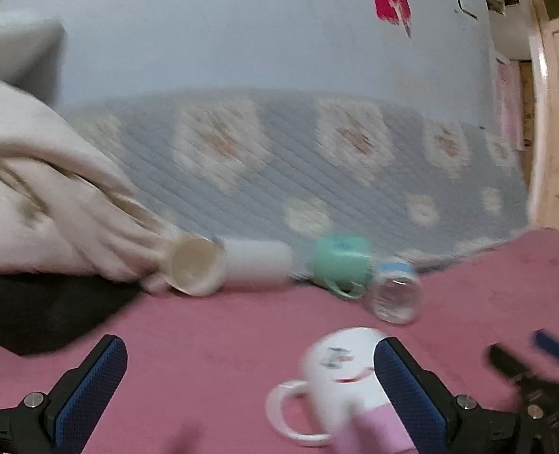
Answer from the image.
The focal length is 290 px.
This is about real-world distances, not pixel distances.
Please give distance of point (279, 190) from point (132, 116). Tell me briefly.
It comes to 33.9 centimetres.
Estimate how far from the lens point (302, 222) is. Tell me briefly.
Depth: 57.5 centimetres.
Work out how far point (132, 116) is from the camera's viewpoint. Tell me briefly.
I'd say 51.4 centimetres.
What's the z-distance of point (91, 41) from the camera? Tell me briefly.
I'd estimate 50.1 centimetres.
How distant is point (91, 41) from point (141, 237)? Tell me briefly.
Straight line: 56.9 centimetres.
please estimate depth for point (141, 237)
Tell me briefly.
36.5 centimetres, roughly.
